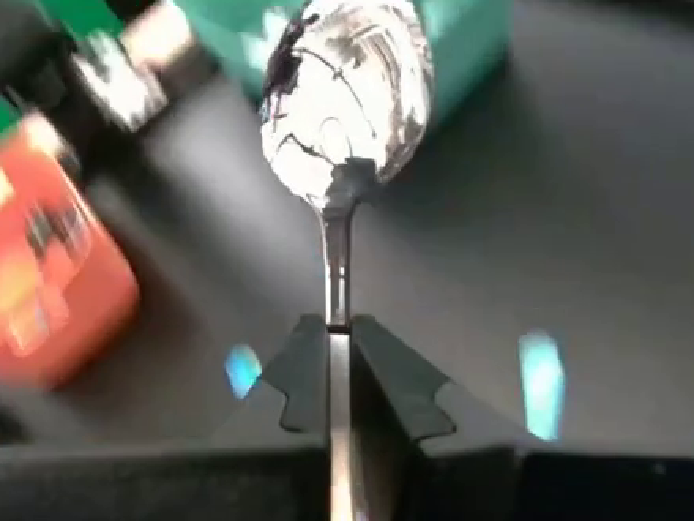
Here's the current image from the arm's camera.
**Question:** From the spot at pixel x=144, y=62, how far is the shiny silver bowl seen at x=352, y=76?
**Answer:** 52.4 cm

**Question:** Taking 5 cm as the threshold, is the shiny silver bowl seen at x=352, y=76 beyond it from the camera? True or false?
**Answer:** True

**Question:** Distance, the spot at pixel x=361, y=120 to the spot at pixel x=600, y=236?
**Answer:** 24.2 cm

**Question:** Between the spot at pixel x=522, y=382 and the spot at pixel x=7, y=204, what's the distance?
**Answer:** 46.5 cm

